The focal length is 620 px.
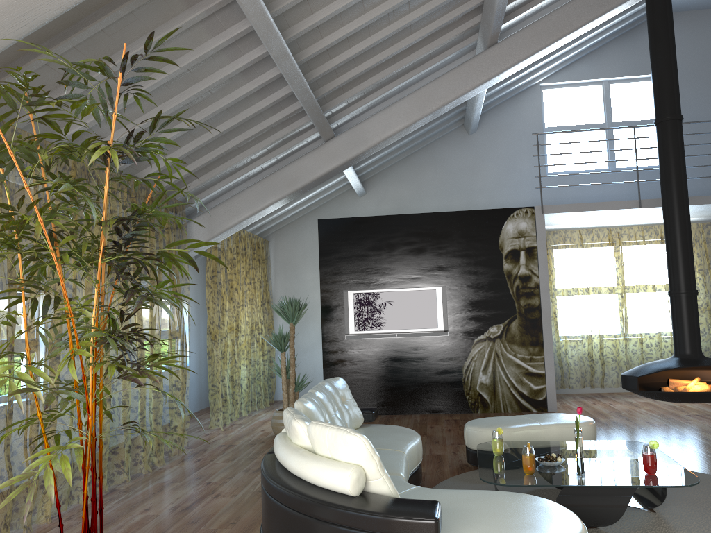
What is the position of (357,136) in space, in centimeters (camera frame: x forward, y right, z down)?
(663, 3, -140)

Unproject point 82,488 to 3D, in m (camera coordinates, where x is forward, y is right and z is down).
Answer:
(7.18, -3.19, 2.60)

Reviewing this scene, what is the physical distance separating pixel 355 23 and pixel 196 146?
181 centimetres

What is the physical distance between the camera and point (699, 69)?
9.42 m

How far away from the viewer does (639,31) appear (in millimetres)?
9570

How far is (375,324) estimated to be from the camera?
26.3 feet

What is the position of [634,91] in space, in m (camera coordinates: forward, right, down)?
(9.63, 4.36, -2.73)

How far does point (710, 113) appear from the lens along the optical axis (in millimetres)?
9348

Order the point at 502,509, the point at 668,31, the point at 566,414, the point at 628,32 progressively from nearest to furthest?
1. the point at 502,509
2. the point at 566,414
3. the point at 668,31
4. the point at 628,32

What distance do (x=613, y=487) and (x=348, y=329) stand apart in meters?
4.84

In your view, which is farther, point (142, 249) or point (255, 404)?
point (255, 404)

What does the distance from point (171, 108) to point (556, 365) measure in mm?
11286

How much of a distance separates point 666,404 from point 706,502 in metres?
4.43

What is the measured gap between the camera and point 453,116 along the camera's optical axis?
30.5 ft

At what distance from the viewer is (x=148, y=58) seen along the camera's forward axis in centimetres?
261

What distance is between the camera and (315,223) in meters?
9.97

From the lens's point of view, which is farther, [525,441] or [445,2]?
[445,2]

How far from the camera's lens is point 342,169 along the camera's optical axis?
6840 mm

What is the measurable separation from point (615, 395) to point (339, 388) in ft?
18.6

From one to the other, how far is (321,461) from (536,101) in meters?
8.31

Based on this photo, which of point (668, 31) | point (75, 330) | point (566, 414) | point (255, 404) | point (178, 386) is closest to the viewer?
point (75, 330)

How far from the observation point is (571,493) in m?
3.48
